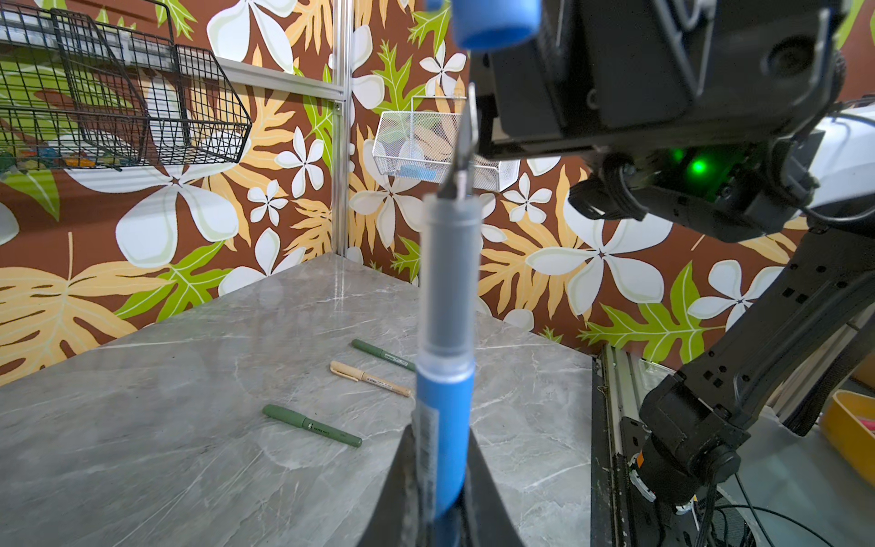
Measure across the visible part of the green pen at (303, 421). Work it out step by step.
True span ≈ 13.9 cm
Opposite edges: (263, 407), (361, 443)
Span in pixels = sqrt((361 - 263)^2 + (443 - 407)^2) = 104 px
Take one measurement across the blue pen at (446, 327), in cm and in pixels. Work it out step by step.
True span ≈ 7.2 cm
Opposite edges: (438, 518), (455, 147)
Span in pixels = sqrt((455 - 438)^2 + (518 - 147)^2) = 371 px
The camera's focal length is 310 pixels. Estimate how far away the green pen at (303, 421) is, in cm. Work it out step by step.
Depth = focal length * true span / span in pixels = 310 * 13.9 / 104 = 41.4 cm
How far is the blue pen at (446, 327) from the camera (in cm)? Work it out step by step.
Depth = focal length * true span / span in pixels = 310 * 7.2 / 371 = 6.0 cm
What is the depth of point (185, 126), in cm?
46.2
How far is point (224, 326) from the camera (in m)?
0.542
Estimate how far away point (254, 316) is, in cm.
58.1
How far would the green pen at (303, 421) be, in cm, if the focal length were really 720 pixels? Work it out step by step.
Depth = focal length * true span / span in pixels = 720 * 13.9 / 104 = 96.2 cm
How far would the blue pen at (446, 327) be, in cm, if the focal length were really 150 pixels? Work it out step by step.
Depth = focal length * true span / span in pixels = 150 * 7.2 / 371 = 2.9 cm
